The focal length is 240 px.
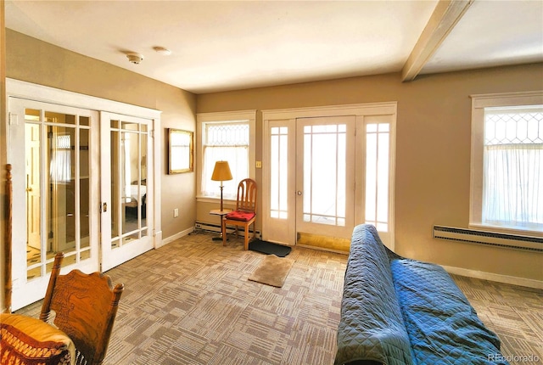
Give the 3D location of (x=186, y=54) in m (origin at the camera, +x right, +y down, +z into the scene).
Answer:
(-0.99, -1.48, 2.80)

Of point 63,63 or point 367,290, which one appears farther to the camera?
point 63,63

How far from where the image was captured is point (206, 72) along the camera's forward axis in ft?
11.2

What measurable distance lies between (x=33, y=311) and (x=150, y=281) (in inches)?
39.7

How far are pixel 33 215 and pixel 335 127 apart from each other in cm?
379

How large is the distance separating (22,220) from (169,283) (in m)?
1.53

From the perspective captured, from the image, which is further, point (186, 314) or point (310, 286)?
point (310, 286)

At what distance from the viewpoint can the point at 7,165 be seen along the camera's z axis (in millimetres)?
1508

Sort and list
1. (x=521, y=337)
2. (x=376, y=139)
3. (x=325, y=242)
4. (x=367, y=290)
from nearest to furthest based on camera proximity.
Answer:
1. (x=367, y=290)
2. (x=521, y=337)
3. (x=376, y=139)
4. (x=325, y=242)

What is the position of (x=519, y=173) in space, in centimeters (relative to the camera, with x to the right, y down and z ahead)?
(294, -11, 287)

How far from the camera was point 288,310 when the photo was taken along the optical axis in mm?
2389

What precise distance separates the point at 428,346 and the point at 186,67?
3.65 metres

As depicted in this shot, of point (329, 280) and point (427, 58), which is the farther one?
point (329, 280)

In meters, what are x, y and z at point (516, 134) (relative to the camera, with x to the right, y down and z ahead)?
(2.91, -0.57, 2.88)

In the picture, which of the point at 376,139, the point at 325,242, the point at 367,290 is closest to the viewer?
the point at 367,290

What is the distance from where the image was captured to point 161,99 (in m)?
3.85

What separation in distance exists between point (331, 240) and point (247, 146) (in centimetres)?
224

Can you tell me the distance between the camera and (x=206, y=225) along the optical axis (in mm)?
4703

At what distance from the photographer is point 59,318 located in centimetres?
109

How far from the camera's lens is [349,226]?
145 inches

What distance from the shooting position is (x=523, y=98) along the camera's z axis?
2.79m

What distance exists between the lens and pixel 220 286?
2787 mm

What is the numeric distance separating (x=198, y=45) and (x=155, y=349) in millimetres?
2834
